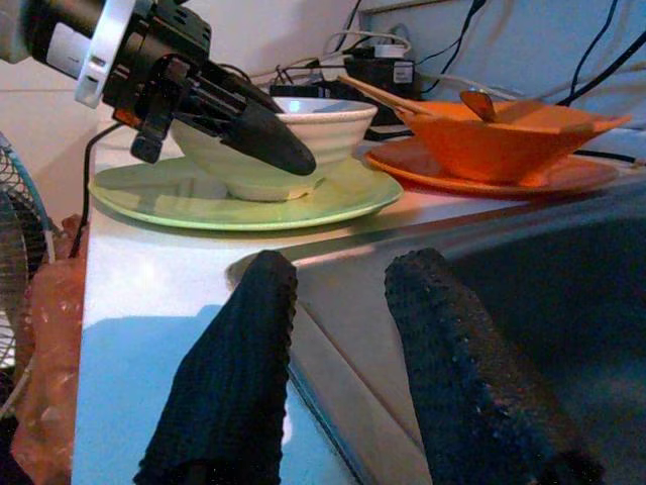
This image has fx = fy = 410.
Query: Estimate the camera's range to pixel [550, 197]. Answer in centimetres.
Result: 32.9
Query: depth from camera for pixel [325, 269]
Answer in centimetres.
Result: 20.9
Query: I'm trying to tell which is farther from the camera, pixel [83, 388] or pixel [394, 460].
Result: pixel [83, 388]
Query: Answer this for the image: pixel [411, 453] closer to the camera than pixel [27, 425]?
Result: yes
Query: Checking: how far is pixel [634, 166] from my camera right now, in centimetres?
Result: 42.1
